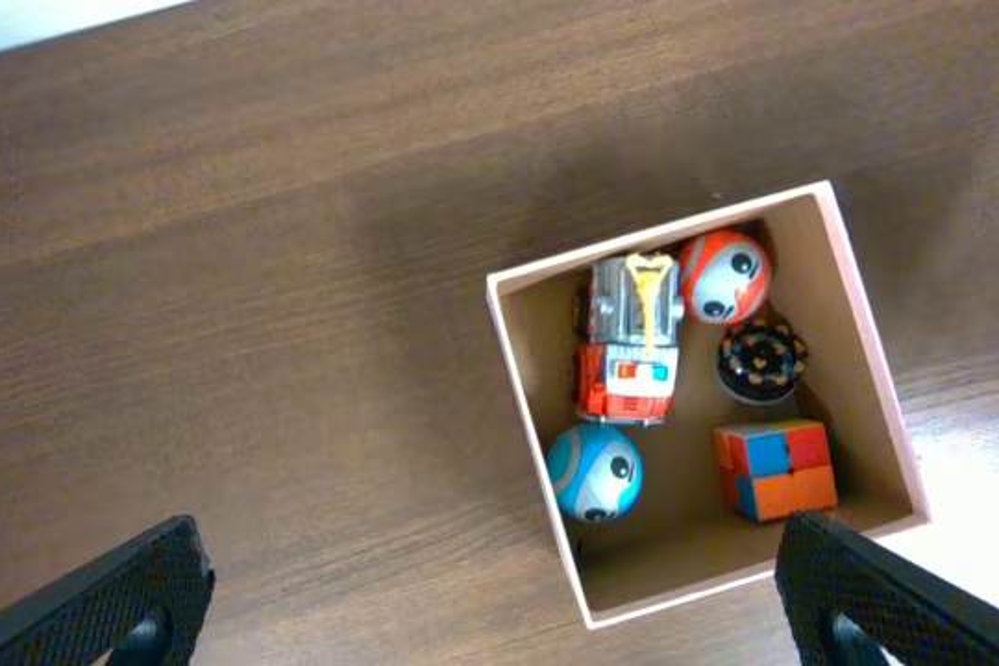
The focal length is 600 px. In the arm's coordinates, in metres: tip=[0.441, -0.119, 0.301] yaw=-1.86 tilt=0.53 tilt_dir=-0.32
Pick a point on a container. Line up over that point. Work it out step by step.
Container: at (528, 419)
Going straight down, the gripper lands at: (488, 418)
Error right in the image ~ 0.020 m
Error up in the image ~ 0.007 m
Image right, in the arm's axes = (cos(yaw), sin(yaw)) = (cos(-1.86), sin(-1.86)) = (-0.285, -0.958)
Image up, in the arm's axes = (-sin(yaw), cos(yaw)) = (0.958, -0.285)
Move = error right * image right + error up * image up = 0.020 * (-0.285, -0.958) + 0.007 * (0.958, -0.285) = (0.001, -0.021) m
Goal = tip + move = (0.441, -0.119) + (0.001, -0.021) = (0.442, -0.140) m
Distance to move = sqrt(0.001**2 + (-0.021)**2) = 0.021 m
Lined up already (within 0.02 m)? 0.021 >= 0.02, so no
